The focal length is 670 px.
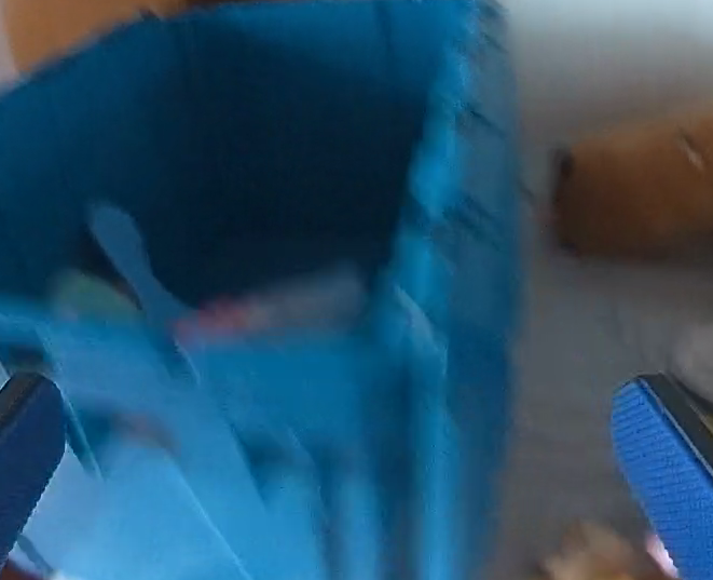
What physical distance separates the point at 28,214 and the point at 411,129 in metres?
0.421

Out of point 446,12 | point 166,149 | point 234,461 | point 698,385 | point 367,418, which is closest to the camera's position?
point 367,418

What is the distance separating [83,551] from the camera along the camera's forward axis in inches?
15.35

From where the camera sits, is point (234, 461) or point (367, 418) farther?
point (234, 461)

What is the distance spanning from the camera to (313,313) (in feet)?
1.621

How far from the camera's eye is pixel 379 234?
813 millimetres

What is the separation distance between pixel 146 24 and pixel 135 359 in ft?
1.957

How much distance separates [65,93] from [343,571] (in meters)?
0.489

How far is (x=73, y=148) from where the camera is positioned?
58.0 centimetres

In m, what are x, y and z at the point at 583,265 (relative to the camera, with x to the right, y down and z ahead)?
(0.254, -0.023, 0.719)

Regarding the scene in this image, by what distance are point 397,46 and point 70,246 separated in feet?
1.305

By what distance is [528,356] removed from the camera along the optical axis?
24.25 inches

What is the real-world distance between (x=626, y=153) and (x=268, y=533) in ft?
1.820

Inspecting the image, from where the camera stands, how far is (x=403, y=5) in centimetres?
65.9

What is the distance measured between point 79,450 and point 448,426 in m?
0.156

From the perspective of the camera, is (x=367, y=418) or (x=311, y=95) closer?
(x=367, y=418)

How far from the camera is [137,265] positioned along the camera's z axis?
595 mm

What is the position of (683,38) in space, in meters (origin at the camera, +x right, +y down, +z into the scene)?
(0.429, -0.310, 0.744)

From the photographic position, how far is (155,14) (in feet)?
2.368

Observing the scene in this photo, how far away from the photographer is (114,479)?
0.972ft

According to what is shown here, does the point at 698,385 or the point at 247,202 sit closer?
the point at 698,385

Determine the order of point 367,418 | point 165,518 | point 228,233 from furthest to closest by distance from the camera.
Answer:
1. point 228,233
2. point 165,518
3. point 367,418

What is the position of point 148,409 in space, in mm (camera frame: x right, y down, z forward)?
(-71, 43, 219)
